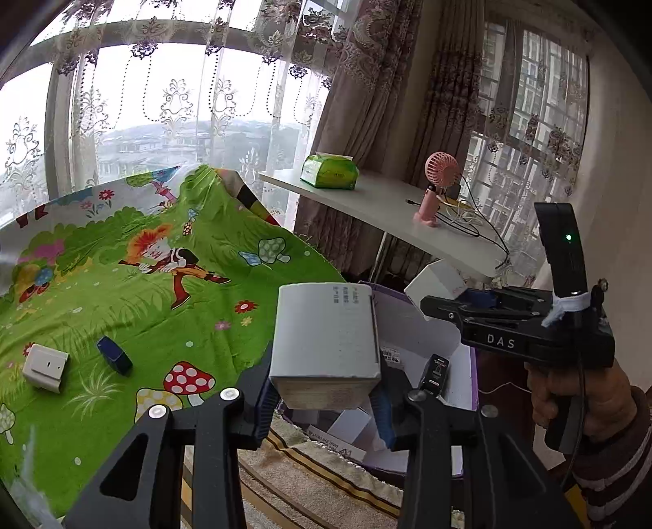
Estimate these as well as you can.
(1) Guess how far pixel [439, 372] is from the lens.
Solution: The distance from the camera to pixel [439, 372] is 40.4 cm.
(2) Work out how far pixel [474, 140] is from pixel [378, 171].
Solution: Taking depth into account, pixel [474, 140] and pixel [378, 171] are 71.3 cm apart.
(3) Compare the depth of pixel [506, 394] and pixel [393, 386]; which is closer to the camera?
Solution: Depth-wise, of pixel [506, 394] and pixel [393, 386], the nearer is pixel [393, 386].
(4) what is distance between pixel [393, 386] and pixel [415, 87]
Solution: Measured in 3D, the distance from pixel [393, 386] to pixel [415, 87] is 135.6 cm.
(5) Under 90 cm from the camera, pixel [505, 220]?
Solution: nope
